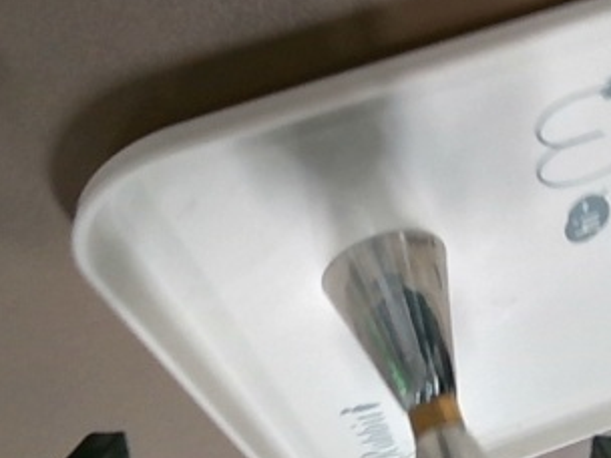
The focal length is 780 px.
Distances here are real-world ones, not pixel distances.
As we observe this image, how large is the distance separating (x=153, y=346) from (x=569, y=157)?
5.20 inches

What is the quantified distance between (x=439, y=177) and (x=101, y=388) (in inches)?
5.32

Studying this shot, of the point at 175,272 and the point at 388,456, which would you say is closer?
the point at 175,272

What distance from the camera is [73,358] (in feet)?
0.825

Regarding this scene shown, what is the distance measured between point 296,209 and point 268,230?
0.035 feet

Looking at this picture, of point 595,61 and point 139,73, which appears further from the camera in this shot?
point 595,61

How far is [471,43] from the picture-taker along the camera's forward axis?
0.173 metres

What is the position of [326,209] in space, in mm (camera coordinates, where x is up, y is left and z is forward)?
(5, -6, 218)

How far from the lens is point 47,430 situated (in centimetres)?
28.5

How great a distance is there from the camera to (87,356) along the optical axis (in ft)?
0.829

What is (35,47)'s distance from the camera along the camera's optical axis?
157 mm

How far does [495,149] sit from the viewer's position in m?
0.213

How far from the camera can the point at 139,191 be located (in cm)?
19.4

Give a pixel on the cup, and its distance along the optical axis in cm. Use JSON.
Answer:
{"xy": [398, 312], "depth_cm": 22.4}

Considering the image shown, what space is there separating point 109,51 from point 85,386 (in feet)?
0.462

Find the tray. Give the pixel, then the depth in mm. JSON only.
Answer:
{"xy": [224, 298], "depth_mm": 241}

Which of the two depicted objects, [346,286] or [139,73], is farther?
[346,286]

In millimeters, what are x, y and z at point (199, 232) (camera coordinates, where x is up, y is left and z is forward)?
(-1, 27, 213)

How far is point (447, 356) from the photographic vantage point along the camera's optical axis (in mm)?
220
